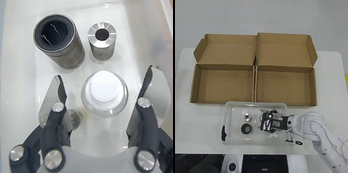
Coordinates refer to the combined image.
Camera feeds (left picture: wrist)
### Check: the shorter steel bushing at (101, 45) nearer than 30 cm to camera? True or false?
true

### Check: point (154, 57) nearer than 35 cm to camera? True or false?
true

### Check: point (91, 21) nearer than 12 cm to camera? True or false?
false

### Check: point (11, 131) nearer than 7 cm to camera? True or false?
false

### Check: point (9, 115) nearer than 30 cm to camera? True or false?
true

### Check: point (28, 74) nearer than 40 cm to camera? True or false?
true

